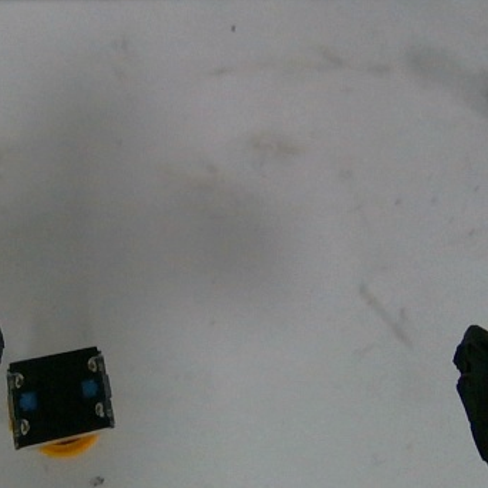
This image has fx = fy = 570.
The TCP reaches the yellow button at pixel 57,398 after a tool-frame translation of 0.049 m to the left, 0.094 m down and 0.064 m forward.
